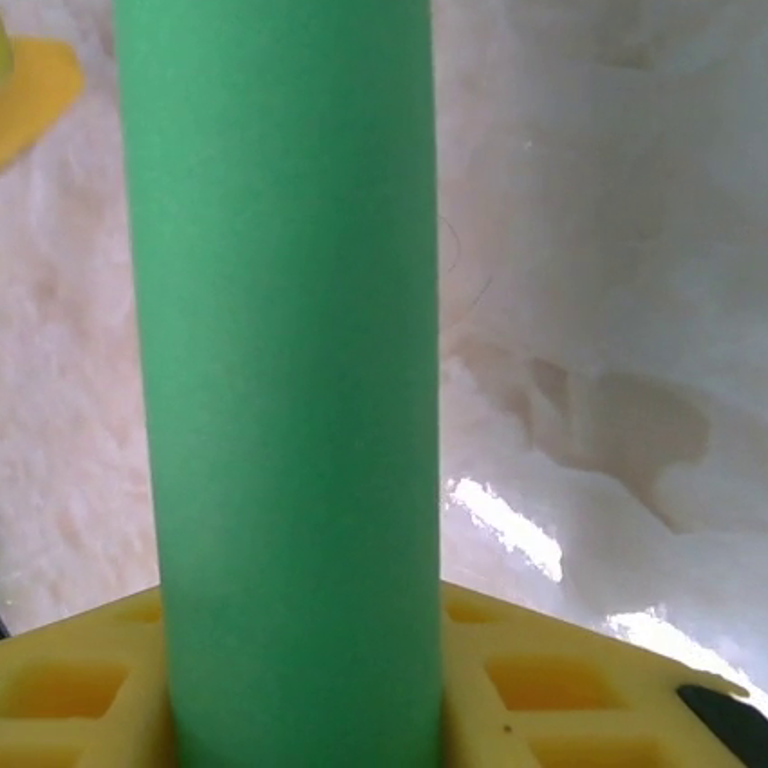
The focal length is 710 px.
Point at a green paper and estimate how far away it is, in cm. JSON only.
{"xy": [273, 22], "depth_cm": 5.2}
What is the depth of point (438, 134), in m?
0.180
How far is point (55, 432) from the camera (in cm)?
32.7
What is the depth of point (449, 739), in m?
0.063
